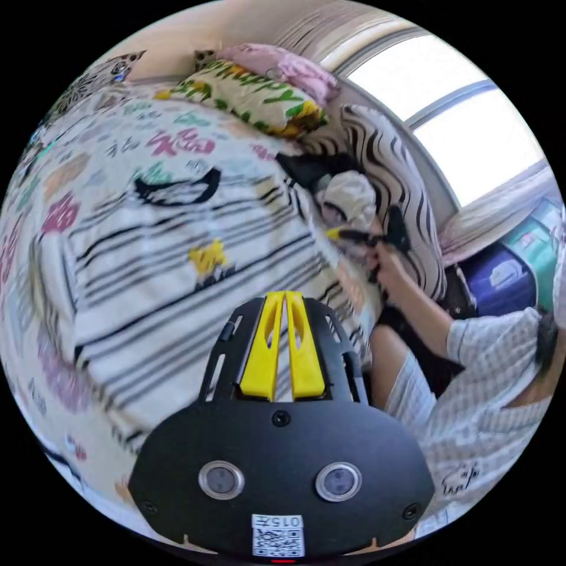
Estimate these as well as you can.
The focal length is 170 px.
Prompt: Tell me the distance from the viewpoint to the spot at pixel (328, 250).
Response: 529 mm.

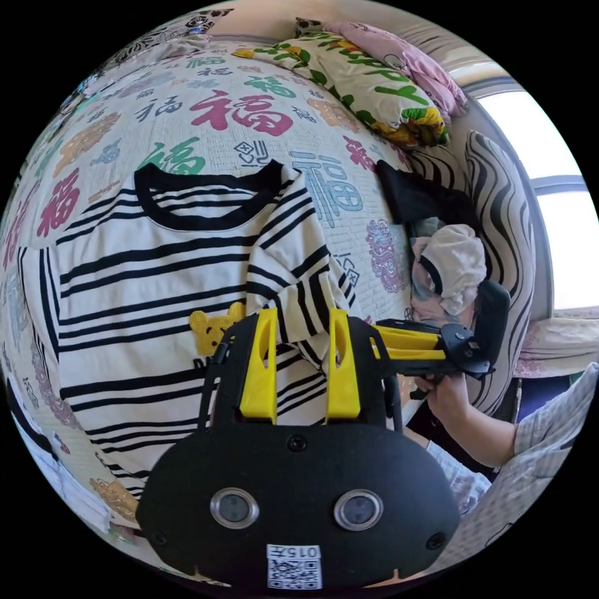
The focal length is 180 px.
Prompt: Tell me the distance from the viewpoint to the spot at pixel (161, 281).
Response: 184 mm.

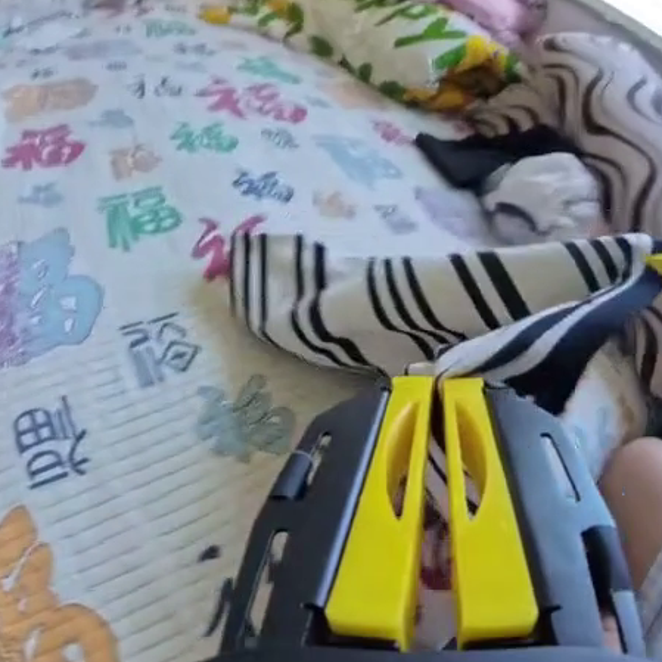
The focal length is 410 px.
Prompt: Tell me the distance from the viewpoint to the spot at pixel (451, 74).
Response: 1058 mm.

